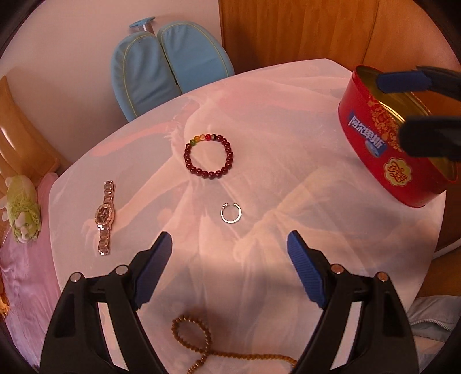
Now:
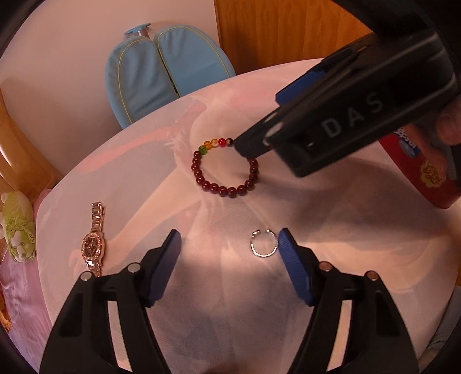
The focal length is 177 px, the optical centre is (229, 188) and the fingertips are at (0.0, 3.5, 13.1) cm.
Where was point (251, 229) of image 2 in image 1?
[222, 202]
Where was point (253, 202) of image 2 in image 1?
[226, 183]
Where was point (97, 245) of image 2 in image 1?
[109, 213]
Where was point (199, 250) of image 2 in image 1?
[185, 216]
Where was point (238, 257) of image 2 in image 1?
[211, 222]
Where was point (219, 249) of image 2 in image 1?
[199, 216]
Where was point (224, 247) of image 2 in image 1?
[202, 215]
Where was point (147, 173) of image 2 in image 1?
[150, 159]
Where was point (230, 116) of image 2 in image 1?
[217, 115]
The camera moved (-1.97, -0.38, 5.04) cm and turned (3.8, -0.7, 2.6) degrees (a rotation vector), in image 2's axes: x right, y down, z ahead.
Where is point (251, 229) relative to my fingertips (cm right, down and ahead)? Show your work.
Same point in image 1: (222, 202)
Lens distortion: small
Corrected for the turn = (222, 202) rotated by (-3.8, 0.7, -2.6) degrees = (225, 214)
Shift in x = 225 − 251 = -26 px
Pixels from centre = 225 − 229 = -4 px
Depth = (focal length × move right − pixels from centre × move ahead) / shift = (177 × (-1.97) − (-4) × 5.04) / (-26) = (-348.69 − (-20.16)) / (-26) = -328.53 / (-26) = 12.6 cm
Right of the camera = (x − centre x) × depth / focal length = (251 − 229) × 12.6 / 177 = 1.6 cm
Down from the camera = (y − centre y) × depth / focal length = (229 − 188) × 12.6 / 177 = 2.9 cm
From the fingertips = (right, down, depth) − fingertips = (1.6, 2.9, 12.6) − (0.0, 3.5, 13.1) = (1.6, -0.6, -0.5) cm
Is that point where the fingertips would close? yes
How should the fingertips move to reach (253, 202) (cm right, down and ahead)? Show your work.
Same point in image 1: (226, 183)
Lens distortion: small
Corrected for the turn = (226, 183) rotated by (-3.8, 0.7, -2.6) degrees = (228, 195)
Shift in x = 228 − 253 = -25 px
Pixels from centre = 228 − 229 = -1 px
Depth = (focal length × move right − pixels from centre × move ahead) / shift = (177 × (-1.97) − (-1) × 5.04) / (-25) = (-348.69 − (-5.04)) / (-25) = -343.65 / (-25) = 13.7 cm
Right of the camera = (x − centre x) × depth / focal length = (253 − 229) × 13.7 / 177 = 1.9 cm
Down from the camera = (y − centre y) × depth / focal length = (202 − 188) × 13.7 / 177 = 1.1 cm
From the fingertips = (right, down, depth) − fingertips = (1.9, 1.1, 13.7) − (0.0, 3.5, 13.1) = (1.9, -2.4, 0.6) cm
Is that point where the fingertips would close? no
